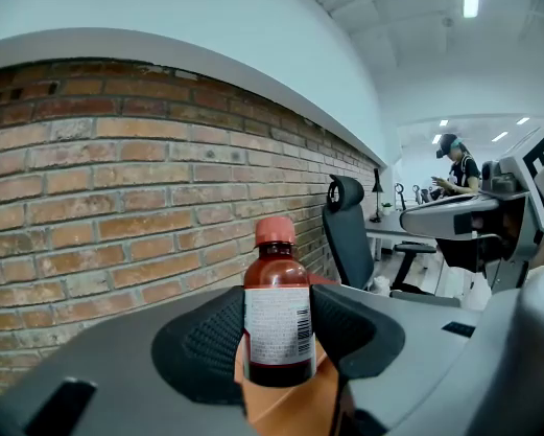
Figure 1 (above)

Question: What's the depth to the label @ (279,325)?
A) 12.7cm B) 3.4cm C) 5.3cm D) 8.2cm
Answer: D

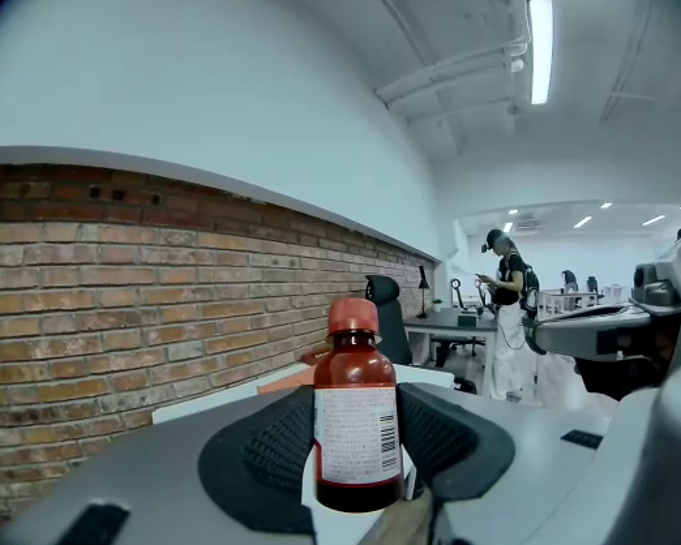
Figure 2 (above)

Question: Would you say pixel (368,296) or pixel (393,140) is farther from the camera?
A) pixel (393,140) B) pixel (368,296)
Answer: A

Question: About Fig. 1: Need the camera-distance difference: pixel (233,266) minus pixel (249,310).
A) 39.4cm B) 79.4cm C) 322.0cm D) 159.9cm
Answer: A

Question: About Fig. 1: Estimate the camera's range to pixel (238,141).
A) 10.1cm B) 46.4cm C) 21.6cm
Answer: B

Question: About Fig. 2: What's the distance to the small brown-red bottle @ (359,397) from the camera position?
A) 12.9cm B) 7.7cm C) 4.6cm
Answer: B

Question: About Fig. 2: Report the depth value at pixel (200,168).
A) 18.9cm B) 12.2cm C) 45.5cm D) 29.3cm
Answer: C

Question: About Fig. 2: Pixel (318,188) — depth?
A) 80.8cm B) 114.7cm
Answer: A

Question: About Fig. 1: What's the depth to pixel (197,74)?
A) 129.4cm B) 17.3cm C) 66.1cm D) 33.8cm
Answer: D

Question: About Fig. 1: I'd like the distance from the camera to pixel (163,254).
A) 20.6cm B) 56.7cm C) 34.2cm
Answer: C

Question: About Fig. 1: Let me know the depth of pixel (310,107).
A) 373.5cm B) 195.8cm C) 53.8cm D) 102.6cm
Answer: C

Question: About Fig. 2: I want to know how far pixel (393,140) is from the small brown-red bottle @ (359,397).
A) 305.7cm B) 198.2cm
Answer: B

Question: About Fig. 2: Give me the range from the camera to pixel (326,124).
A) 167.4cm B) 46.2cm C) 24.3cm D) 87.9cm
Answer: D

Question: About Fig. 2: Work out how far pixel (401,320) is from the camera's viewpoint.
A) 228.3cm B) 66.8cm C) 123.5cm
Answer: C

